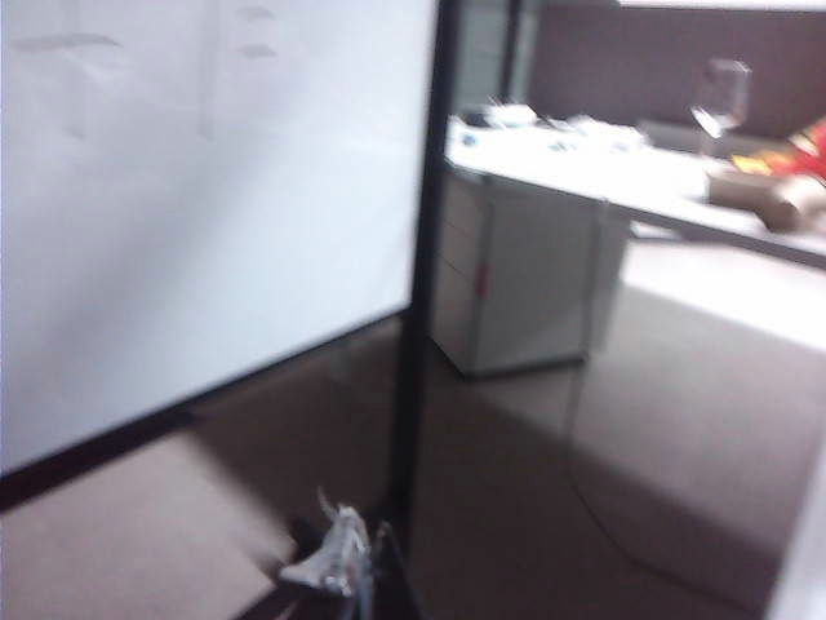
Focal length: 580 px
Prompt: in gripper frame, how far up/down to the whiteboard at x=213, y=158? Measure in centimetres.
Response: 4.3 centimetres down

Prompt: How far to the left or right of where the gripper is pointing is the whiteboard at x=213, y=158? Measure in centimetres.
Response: 16.5 centimetres to the left

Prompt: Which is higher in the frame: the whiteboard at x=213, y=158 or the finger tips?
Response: the whiteboard at x=213, y=158

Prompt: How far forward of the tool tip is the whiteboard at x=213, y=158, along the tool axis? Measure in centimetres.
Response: 41.0 centimetres

